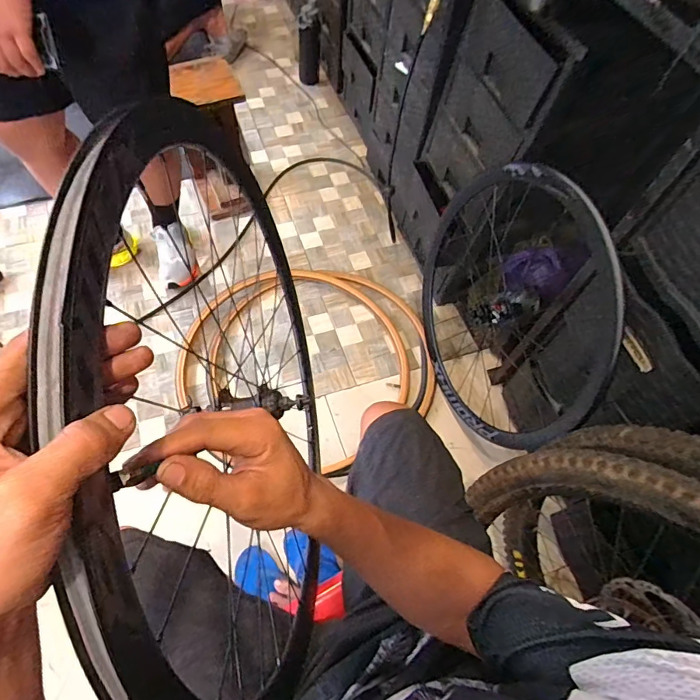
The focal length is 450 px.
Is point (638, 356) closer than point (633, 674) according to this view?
No

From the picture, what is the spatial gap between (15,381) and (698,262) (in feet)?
2.743

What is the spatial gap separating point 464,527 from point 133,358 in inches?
19.77

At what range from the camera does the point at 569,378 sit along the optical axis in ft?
3.152

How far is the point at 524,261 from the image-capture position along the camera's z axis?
1.155 metres

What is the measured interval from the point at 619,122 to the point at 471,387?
687 mm

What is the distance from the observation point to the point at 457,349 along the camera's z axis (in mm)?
1356

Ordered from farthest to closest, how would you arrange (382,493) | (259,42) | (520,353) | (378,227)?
(259,42) > (378,227) > (520,353) > (382,493)

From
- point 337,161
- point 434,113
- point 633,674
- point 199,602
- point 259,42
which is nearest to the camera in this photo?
point 633,674

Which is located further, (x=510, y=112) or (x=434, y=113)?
(x=434, y=113)

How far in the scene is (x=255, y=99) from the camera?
1.855 m

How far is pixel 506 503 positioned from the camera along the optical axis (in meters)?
0.829

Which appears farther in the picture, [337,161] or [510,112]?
[337,161]

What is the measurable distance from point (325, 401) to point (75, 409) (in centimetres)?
103.7

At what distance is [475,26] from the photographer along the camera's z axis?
101.2 cm

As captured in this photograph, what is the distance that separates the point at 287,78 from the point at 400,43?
838 millimetres

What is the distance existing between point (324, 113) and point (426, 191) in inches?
34.66

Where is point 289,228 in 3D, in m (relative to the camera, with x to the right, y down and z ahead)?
(-0.210, -0.414, 1.534)

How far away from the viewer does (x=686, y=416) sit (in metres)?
0.722

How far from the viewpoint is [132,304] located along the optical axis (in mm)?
1359

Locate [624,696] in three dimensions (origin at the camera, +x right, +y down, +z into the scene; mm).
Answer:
(150, 191, 246)

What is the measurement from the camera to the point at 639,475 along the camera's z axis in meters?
0.638

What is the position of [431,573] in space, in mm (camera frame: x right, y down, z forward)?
(70, 193, 382)
